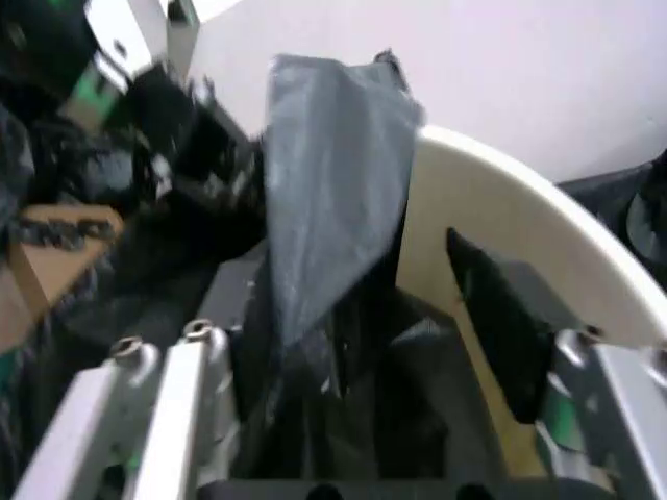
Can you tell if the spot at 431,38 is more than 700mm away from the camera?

No

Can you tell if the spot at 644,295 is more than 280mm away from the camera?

No

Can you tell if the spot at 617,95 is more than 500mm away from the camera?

No

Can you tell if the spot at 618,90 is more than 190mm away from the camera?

Yes

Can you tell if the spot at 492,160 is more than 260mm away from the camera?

No

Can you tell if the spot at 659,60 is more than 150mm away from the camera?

Yes

